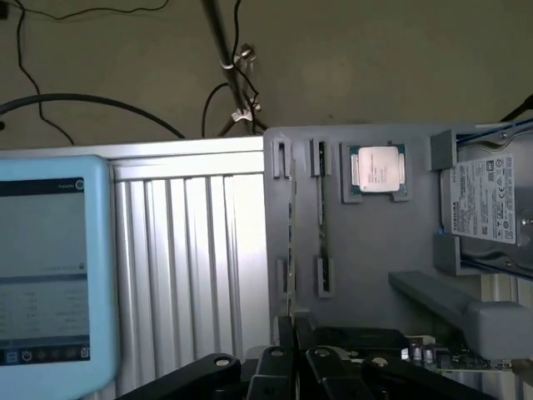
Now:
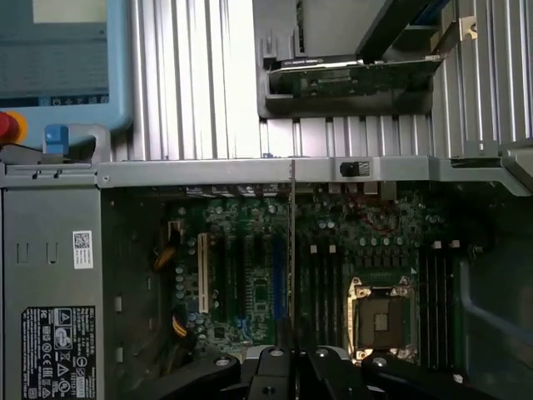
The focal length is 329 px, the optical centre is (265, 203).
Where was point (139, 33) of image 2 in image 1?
[127, 247]
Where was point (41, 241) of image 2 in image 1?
out of view
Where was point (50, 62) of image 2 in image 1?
[19, 304]
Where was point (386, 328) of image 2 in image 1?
out of view
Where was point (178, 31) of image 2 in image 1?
[174, 243]
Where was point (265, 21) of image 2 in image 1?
[279, 237]
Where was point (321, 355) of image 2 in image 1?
on the gripper
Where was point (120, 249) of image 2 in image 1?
out of view
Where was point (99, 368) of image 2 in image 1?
out of view
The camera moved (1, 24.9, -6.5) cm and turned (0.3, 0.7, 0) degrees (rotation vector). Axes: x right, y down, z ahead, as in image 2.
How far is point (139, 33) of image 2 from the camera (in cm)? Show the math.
In image 1: (127, 247)
Lens distortion: small
Corrected for the turn = (127, 247) rotated by (-0.3, -0.7, 0) degrees = (122, 249)
Shift in y = 249 - 33 = 216 px
Pixels from centre = 249 - 203 = 46 px
Depth = (focal length × move down - pixels from centre × move ahead) / shift = (329 × 24.9 - 46 × (-6.5)) / 216 = (8192.1 - (-299)) / 216 = 8491.1 / 216 = 39.3 cm
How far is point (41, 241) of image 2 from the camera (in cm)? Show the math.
In image 1: out of view, so can't triangulate
Depth ≈ 22.1 cm
